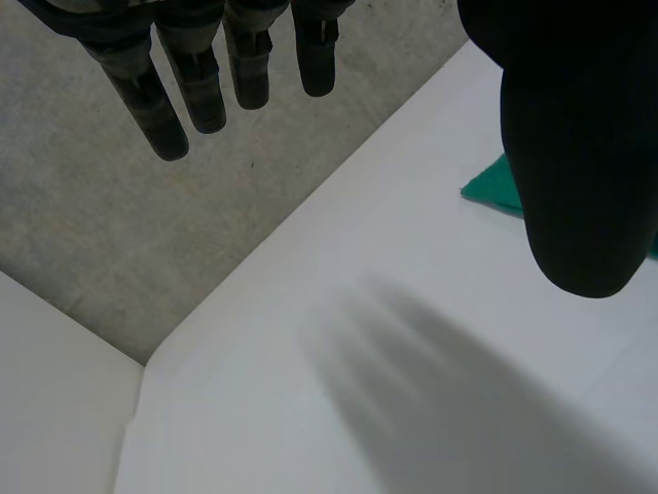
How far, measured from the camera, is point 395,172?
0.49 meters

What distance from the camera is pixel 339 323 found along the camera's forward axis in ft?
1.13

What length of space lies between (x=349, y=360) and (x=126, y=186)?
18.11 inches

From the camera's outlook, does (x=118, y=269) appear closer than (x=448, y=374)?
No

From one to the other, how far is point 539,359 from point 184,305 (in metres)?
0.57

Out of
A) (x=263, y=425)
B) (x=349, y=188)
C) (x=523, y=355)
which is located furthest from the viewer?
(x=349, y=188)

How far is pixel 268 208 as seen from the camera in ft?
2.18

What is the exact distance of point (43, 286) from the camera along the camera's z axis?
0.59 meters

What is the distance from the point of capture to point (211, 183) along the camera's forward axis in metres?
0.63

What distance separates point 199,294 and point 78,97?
331mm

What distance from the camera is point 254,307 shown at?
49.8 cm

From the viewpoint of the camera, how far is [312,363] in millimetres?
332

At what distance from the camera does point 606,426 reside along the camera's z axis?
16.9 centimetres

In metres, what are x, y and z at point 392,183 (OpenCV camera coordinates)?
(0.073, -0.079, 0.477)

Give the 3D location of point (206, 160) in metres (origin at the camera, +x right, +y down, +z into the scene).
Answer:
(-0.189, -0.138, 0.615)

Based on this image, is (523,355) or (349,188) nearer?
(523,355)

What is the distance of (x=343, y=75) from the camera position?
648mm

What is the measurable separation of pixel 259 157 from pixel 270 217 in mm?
98

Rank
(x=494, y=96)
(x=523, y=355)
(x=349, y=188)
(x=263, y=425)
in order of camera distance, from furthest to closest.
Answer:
(x=349, y=188)
(x=494, y=96)
(x=263, y=425)
(x=523, y=355)

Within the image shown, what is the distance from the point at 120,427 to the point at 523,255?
0.49 meters

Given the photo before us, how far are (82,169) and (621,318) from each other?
63.3 cm

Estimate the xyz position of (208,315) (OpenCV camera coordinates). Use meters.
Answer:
(-0.180, 0.096, 0.597)

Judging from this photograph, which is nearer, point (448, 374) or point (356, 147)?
point (448, 374)
